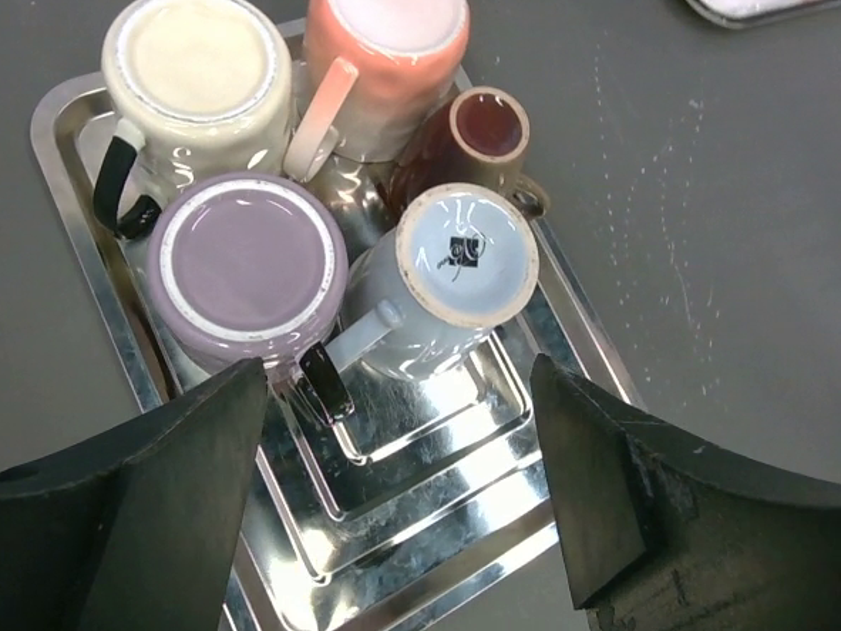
- Is the cream mug @ x=194, y=60 less or more of a hazard to an arm working on the right side of the view than to one on the left?
= less
- With only rightward moves allowed in the camera's view, which of the cream mug @ x=194, y=60 or the brown ribbed mug @ x=473, y=141 should be moved to close the gap between them?
= the cream mug
